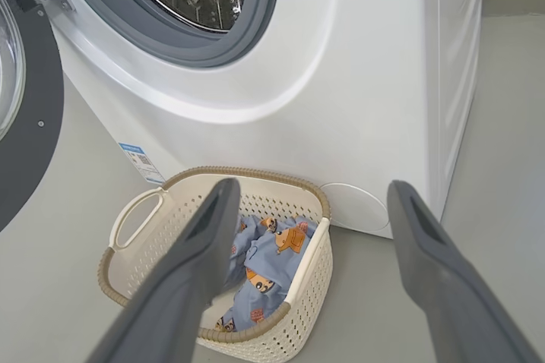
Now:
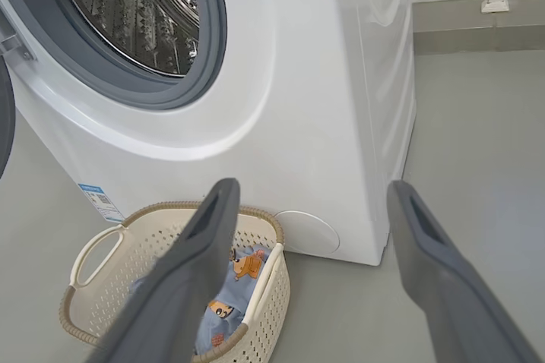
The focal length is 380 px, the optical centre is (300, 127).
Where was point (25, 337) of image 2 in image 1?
[68, 291]
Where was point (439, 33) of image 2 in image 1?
out of view
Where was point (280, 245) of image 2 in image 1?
[327, 220]
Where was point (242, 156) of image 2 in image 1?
[288, 121]
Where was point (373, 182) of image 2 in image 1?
[435, 154]
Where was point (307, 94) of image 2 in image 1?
[370, 52]
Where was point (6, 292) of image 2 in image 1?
[51, 245]
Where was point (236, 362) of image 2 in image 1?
[276, 340]
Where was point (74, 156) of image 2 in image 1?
[115, 114]
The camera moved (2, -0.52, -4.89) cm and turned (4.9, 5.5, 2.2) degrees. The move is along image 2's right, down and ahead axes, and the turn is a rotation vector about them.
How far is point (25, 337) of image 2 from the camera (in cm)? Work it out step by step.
Same point in image 1: (68, 291)
Lens distortion: too large to triangulate
Estimated depth ~ 61.5 cm
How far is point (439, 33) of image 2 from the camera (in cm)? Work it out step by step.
Same point in image 1: out of view, so can't triangulate
Estimated depth ~ 107.1 cm
